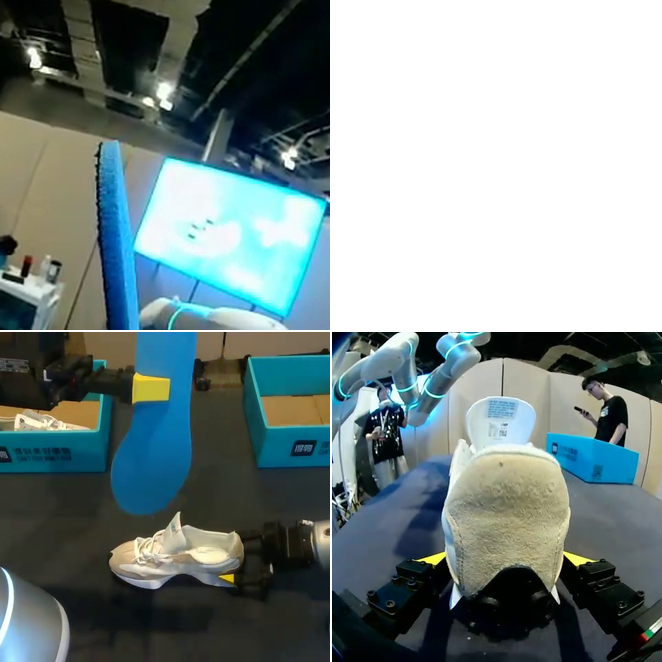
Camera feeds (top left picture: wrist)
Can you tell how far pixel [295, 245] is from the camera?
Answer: about 1.42 m
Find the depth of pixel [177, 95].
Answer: about 6.25 m
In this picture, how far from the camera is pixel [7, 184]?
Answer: about 2.37 m
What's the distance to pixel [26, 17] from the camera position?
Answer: about 4.91 m
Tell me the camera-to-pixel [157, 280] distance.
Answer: about 2.05 m
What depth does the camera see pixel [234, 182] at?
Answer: about 1.70 m
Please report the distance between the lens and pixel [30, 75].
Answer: about 7.07 m
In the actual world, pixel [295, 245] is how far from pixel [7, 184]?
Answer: about 2.28 m
